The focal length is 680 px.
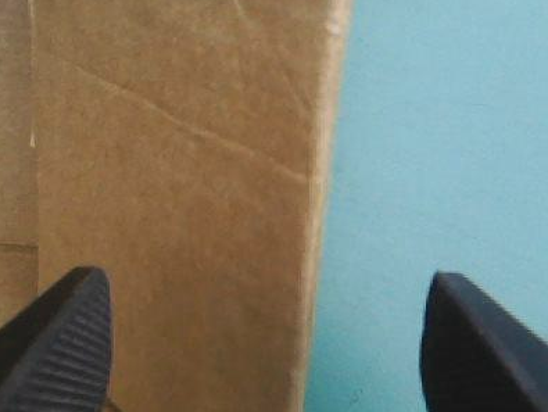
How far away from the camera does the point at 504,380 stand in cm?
9.1

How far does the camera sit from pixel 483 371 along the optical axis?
0.098 metres

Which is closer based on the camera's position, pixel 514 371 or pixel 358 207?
pixel 514 371

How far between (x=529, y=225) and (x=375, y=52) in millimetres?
89

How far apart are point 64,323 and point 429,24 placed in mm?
222

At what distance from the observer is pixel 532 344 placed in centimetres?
9.7

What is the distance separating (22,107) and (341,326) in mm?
149

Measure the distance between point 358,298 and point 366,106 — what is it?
75 millimetres

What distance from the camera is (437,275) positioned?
0.121 meters

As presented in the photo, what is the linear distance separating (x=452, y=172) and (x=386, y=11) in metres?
0.073

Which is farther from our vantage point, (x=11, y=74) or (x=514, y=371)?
(x=11, y=74)

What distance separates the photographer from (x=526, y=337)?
9.9 cm

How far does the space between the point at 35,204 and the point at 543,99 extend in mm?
200

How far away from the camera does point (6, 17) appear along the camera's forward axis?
0.276 meters

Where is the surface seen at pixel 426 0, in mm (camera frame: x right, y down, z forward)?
(63, -85, 280)

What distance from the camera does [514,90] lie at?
27.1 centimetres

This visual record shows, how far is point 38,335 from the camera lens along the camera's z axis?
94 millimetres

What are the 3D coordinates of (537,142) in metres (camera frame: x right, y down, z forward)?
(0.101, -0.025, 0.266)

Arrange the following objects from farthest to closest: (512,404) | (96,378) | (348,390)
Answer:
(348,390)
(96,378)
(512,404)

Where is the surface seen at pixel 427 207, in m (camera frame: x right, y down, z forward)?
(0.058, 0.000, 0.261)

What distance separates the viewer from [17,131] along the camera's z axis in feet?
0.872

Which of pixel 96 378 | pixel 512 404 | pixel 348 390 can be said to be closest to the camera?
pixel 512 404
